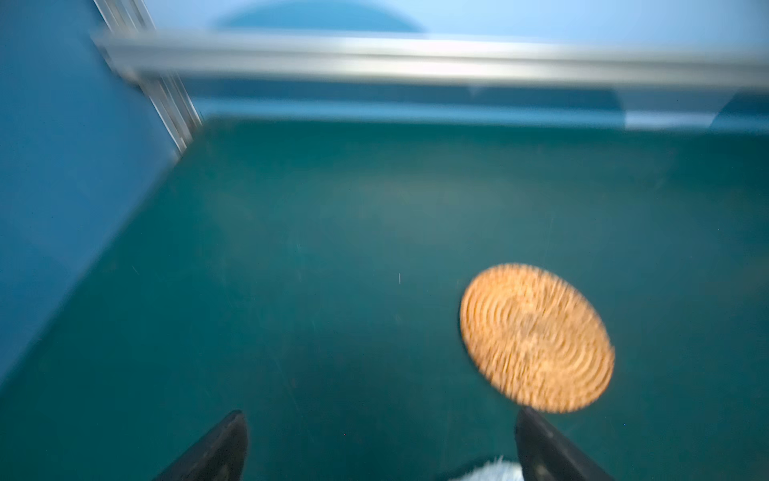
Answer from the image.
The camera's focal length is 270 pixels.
Distance from the claw tips to the tan rattan coaster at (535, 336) is estimated at 148 millimeters.
